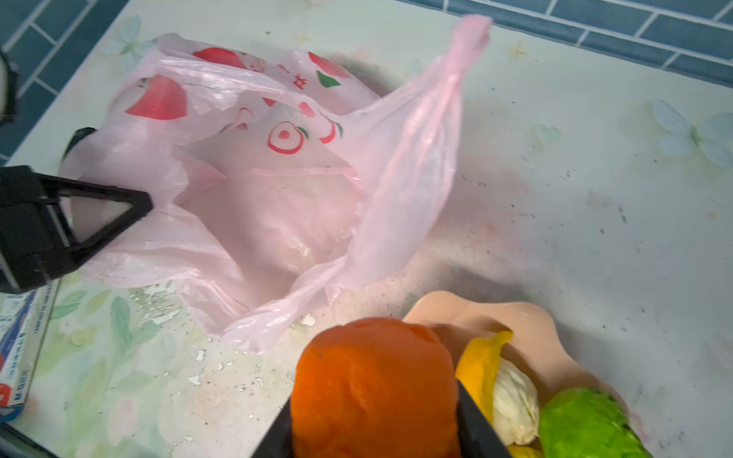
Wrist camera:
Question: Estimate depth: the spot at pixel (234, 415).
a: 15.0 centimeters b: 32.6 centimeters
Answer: b

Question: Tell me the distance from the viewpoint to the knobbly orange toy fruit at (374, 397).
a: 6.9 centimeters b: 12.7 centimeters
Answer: a

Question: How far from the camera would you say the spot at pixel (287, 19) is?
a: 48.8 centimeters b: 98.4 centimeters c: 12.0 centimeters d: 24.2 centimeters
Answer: a

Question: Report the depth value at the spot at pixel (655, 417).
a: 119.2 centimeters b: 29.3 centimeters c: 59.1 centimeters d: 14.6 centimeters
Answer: b

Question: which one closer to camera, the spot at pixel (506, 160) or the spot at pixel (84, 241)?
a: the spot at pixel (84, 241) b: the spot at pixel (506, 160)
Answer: a

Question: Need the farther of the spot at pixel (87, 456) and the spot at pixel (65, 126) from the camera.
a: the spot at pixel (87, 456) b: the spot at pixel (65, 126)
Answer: b

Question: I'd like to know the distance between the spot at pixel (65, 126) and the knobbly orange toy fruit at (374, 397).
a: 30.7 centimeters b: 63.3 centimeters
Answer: b

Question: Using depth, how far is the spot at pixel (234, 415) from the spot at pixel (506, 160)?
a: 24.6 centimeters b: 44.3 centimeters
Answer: b

